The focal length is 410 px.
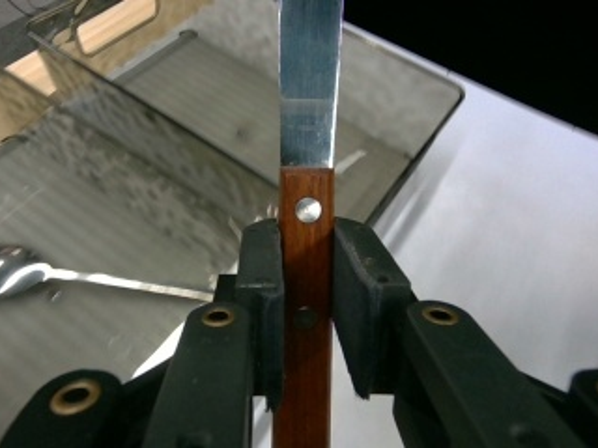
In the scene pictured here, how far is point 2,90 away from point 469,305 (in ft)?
1.139

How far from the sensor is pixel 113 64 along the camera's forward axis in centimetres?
34.0

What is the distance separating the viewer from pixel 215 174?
0.241 metres

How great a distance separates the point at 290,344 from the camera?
0.094m

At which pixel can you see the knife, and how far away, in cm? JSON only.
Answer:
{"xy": [305, 232], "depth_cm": 9.3}

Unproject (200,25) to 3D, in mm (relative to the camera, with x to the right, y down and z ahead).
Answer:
(-94, -190, 381)

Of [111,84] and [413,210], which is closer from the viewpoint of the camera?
[111,84]

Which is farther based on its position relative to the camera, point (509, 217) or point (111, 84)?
point (509, 217)

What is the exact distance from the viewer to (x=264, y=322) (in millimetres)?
72

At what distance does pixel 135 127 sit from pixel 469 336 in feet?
0.825

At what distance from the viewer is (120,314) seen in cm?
24.2

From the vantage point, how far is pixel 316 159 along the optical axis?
0.295ft

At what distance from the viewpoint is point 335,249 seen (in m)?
0.093

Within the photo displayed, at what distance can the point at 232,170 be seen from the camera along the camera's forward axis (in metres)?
0.226

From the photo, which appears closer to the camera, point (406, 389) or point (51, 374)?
point (406, 389)

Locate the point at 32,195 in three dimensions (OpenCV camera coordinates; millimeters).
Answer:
(-190, -21, 276)

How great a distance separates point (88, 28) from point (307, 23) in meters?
0.290

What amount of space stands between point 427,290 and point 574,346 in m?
0.101

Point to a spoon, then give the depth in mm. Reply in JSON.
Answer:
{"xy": [15, 273], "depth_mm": 238}
